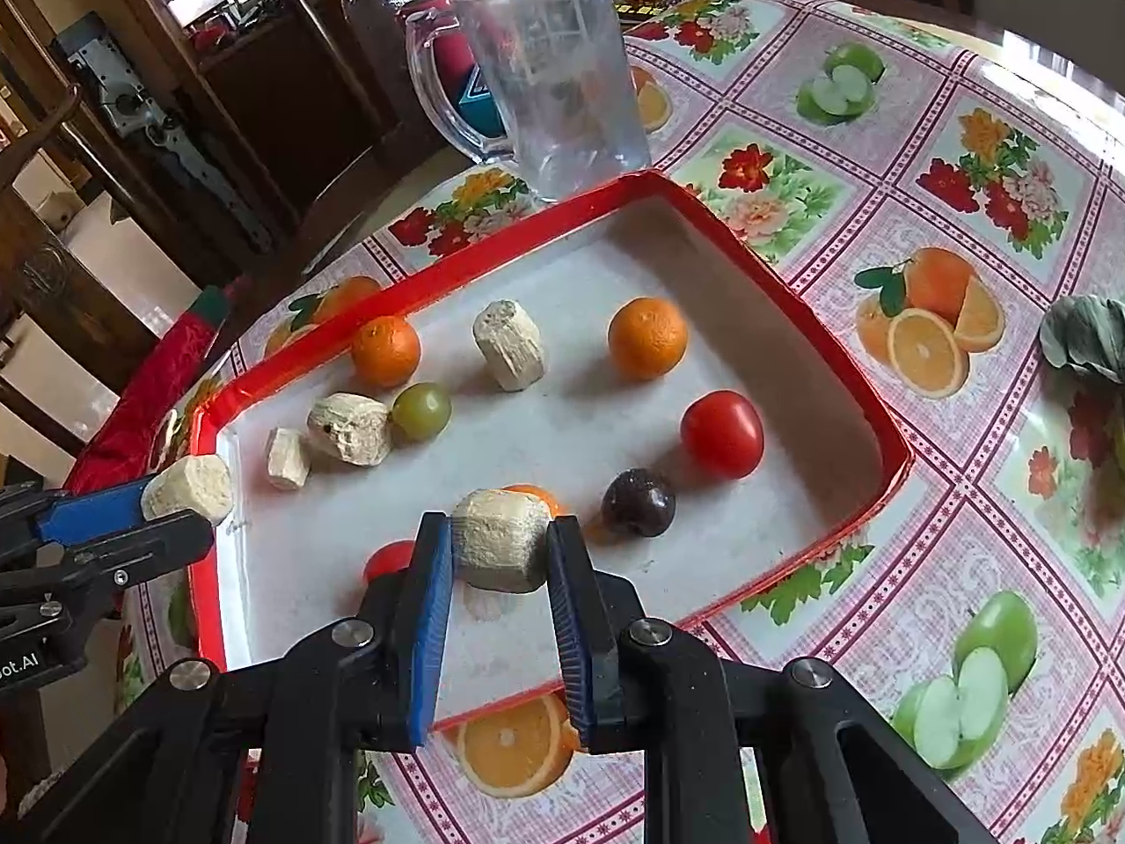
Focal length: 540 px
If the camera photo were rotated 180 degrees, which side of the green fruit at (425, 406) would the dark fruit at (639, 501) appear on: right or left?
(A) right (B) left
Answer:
B
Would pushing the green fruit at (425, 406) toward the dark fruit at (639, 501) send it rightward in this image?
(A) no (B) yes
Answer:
B
